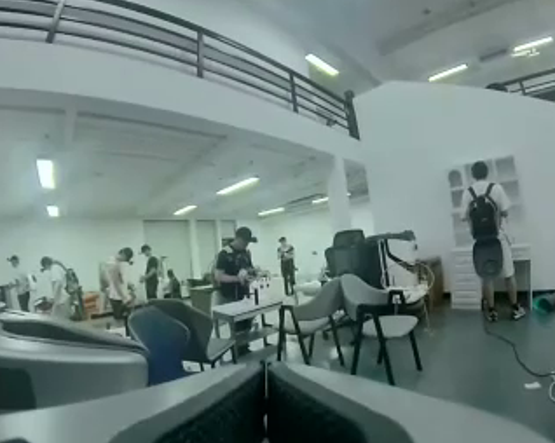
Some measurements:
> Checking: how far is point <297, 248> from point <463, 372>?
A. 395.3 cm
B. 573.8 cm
B
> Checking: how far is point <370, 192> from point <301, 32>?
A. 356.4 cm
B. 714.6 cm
A
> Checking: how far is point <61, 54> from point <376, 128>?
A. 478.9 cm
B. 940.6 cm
A
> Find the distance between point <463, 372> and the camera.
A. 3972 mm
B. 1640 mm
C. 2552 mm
B
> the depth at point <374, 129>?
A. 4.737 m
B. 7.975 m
A
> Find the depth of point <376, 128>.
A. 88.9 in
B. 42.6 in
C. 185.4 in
C
